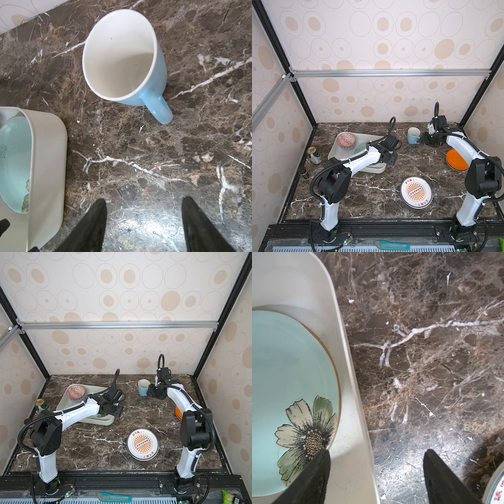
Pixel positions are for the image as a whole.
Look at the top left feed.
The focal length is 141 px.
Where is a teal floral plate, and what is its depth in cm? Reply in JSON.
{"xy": [12, 163], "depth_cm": 34.3}
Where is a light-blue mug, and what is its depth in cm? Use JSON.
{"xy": [121, 56], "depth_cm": 18.9}
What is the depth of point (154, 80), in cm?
14.1
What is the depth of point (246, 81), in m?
0.190
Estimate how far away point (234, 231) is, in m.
0.193
